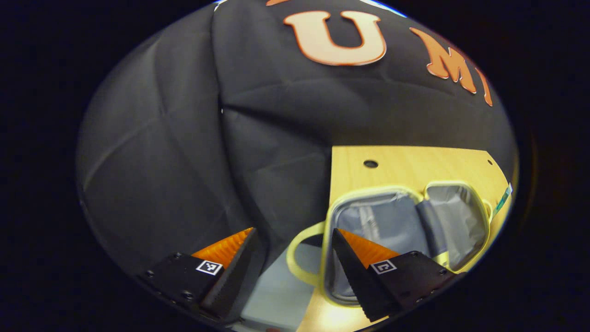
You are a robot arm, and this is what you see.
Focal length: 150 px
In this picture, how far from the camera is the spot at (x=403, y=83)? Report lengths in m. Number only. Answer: 0.315
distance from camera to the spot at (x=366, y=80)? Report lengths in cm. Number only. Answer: 34.7
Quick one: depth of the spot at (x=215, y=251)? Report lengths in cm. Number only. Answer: 8.9
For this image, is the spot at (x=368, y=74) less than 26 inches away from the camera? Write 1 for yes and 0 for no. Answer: 1
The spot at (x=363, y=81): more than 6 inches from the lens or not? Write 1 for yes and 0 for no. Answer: 1
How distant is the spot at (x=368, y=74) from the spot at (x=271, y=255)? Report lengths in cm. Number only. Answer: 109.9
